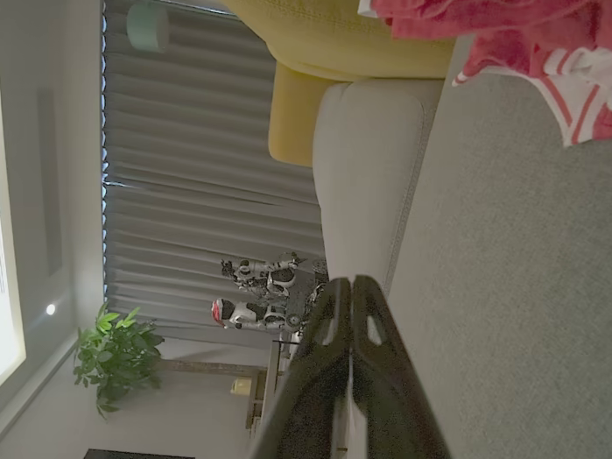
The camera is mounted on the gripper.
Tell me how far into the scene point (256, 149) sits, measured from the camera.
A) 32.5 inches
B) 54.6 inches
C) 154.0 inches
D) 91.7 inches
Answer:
C)
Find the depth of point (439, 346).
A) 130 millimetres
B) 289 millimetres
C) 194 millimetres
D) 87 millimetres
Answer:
B)
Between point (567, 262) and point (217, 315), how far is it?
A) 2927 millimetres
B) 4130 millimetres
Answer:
B)
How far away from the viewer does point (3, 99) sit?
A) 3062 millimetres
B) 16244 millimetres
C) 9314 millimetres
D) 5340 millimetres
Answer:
A)
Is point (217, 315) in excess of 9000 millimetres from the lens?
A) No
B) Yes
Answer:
A)
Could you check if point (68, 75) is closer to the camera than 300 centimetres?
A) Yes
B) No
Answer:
B)
